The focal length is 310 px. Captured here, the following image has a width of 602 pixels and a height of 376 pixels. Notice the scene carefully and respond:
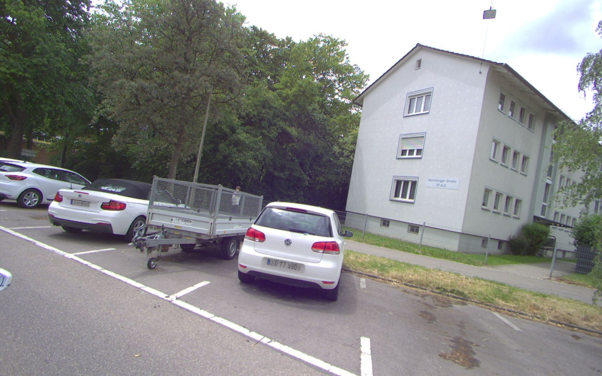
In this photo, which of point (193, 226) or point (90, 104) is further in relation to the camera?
point (90, 104)

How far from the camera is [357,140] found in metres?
25.9

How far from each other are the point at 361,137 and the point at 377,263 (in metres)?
15.8

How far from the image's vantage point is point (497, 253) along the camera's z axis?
18043 mm

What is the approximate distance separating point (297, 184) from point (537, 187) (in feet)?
51.7

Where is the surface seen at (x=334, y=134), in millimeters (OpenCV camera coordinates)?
(2390, -4453, 23064)

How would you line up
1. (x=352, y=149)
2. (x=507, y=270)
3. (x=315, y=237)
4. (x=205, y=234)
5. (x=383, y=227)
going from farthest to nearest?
(x=352, y=149)
(x=383, y=227)
(x=507, y=270)
(x=205, y=234)
(x=315, y=237)

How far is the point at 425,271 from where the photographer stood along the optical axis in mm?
8524

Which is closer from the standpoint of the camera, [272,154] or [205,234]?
[205,234]

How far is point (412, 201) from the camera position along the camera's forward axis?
1863 centimetres

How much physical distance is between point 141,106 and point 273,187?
1128cm

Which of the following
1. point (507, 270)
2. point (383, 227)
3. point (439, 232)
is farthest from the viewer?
point (383, 227)

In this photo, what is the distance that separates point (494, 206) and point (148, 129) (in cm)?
1779

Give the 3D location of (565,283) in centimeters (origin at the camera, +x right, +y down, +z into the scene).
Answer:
(877, 279, 1033)

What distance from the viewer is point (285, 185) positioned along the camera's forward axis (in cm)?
2277

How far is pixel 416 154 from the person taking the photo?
1892 centimetres

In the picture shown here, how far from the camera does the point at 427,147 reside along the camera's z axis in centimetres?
1809

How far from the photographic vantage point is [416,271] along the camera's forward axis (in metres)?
8.25

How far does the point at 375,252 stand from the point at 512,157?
1233cm

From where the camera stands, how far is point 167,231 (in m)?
6.03

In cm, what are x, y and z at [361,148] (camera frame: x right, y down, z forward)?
(438, -339, 2270)

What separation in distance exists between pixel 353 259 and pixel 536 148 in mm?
17643
